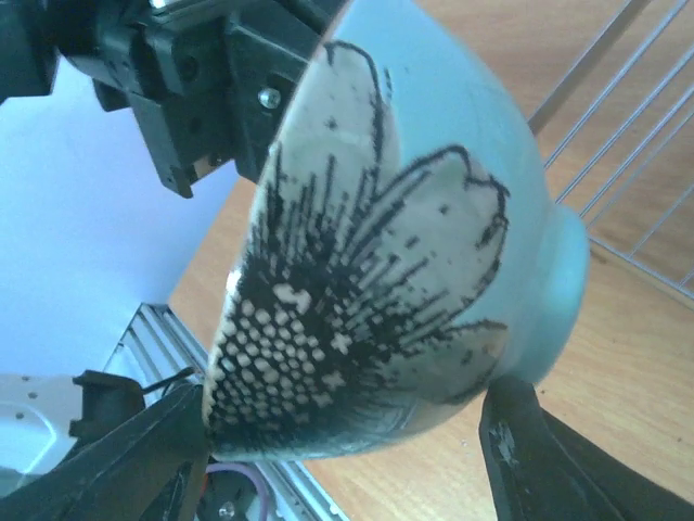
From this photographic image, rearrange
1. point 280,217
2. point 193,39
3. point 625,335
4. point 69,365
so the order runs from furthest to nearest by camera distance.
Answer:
1. point 69,365
2. point 625,335
3. point 193,39
4. point 280,217

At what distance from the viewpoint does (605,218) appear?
11.53 inches

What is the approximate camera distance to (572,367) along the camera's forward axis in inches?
10.67

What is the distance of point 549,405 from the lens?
10.67 inches

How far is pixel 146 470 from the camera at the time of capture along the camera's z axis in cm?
6.7

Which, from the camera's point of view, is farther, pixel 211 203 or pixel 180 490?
pixel 211 203

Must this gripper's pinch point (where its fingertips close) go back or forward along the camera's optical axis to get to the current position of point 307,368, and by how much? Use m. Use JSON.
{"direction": "back", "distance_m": 0.029}

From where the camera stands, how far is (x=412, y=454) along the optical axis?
0.32 m

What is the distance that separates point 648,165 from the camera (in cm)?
28.9

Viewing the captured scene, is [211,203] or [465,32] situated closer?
[465,32]

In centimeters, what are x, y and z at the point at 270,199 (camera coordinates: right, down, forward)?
(-1.0, -0.8, 6.0)

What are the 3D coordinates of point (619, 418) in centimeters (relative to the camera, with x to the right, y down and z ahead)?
(16.1, 9.4, 24.5)

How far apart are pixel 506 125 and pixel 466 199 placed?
20mm

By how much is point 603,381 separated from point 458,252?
0.816 ft

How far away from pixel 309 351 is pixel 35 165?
0.63m

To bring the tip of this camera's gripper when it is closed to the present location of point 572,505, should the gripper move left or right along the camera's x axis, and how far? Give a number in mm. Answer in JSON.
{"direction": "right", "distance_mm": 32}

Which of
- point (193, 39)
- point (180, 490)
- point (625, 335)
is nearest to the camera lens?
point (180, 490)

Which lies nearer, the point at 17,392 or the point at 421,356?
the point at 421,356

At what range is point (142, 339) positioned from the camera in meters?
0.65

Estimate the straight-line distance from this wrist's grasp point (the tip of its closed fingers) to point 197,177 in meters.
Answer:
0.11

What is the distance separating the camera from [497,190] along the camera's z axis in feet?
0.23

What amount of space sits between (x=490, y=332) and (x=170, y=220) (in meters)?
0.68

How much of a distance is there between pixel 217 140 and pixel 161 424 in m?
0.12

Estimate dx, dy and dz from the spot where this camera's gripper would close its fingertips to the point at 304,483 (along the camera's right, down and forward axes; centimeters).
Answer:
(-3.5, 16.1, 27.0)

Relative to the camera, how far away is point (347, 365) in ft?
0.22

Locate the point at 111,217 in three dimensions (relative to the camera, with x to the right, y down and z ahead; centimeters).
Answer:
(-34.1, -5.8, 62.0)

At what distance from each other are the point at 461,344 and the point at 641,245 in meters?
0.27
